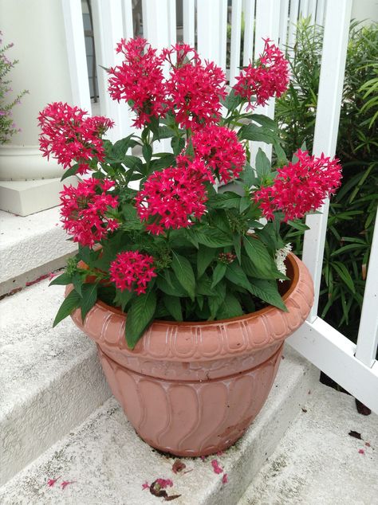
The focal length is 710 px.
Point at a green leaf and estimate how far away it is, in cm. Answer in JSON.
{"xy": [139, 317], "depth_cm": 106.4}
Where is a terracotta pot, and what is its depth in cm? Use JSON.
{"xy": [198, 369], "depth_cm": 112.0}
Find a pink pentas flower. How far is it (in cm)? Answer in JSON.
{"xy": [139, 80], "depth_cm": 98.1}
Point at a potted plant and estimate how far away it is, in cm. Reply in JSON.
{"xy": [186, 243], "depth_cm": 107.2}
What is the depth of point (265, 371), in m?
1.200
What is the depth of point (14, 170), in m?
1.625
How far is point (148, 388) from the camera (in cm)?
116.5
